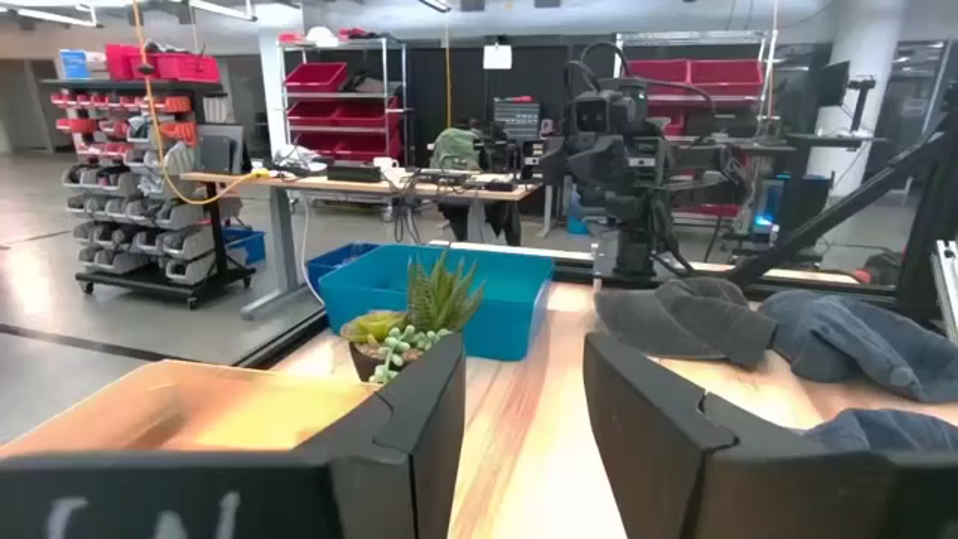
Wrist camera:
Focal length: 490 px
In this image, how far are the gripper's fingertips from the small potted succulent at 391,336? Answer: Close to 31.0 centimeters.
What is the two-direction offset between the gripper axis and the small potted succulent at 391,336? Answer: Move the gripper 8.8 centimeters left and 13.1 centimeters down.
